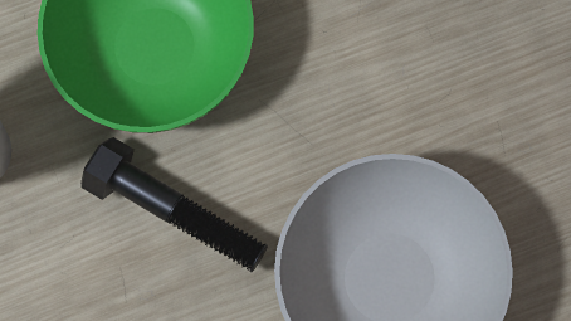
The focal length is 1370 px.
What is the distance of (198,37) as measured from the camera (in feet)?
2.810

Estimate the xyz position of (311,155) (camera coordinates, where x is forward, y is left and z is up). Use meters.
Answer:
(0.846, -0.016, 0.003)

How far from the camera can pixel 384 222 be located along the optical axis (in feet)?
2.731

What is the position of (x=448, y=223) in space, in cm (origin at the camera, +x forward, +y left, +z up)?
(82.2, -9.8, -3.8)

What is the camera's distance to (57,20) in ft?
2.731

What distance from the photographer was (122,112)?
2.740 feet

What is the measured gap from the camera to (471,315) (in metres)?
0.806

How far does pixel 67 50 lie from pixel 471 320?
29.1 centimetres

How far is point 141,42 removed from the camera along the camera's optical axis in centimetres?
85.7

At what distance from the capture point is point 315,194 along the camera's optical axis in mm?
798

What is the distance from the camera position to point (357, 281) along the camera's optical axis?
828 millimetres

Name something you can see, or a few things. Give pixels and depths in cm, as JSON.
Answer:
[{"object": "bolt", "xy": [165, 203], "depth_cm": 81.7}]
